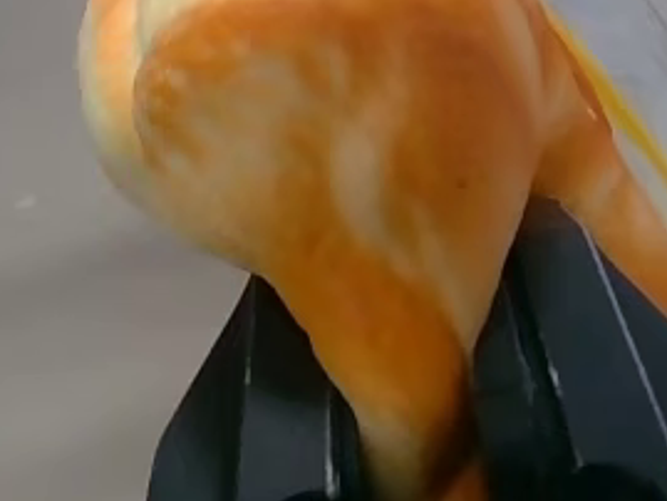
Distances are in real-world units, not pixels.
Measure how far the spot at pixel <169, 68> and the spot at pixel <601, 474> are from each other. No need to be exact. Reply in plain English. Somewhere around 4 cm.
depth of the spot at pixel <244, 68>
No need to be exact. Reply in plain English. 6 cm or so.
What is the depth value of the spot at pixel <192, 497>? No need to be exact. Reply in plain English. I'd estimate 6 cm.
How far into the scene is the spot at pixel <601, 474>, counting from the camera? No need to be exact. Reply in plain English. The camera is 6 cm from the spot at pixel <601, 474>.
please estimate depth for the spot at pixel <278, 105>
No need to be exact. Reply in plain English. About 6 cm.
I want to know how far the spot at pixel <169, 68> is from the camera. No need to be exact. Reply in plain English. Approximately 6 cm.
